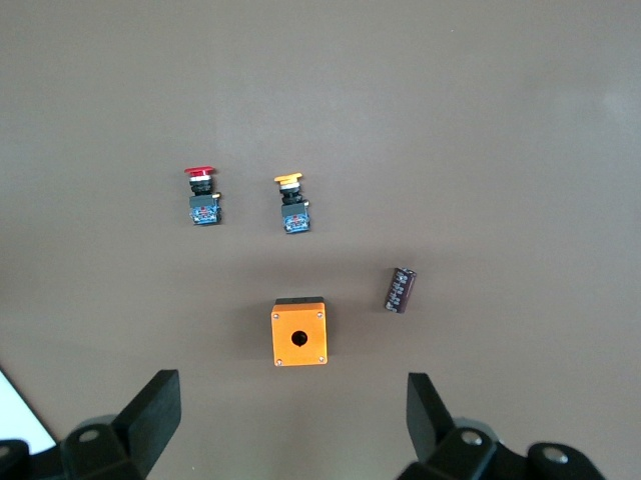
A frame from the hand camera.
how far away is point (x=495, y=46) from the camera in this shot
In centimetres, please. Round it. 53
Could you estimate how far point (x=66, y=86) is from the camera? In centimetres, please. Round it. 52
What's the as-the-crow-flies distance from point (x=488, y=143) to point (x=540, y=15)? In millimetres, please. 180
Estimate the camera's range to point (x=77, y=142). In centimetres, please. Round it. 53
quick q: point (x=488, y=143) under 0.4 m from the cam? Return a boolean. False
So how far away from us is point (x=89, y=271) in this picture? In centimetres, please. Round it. 56
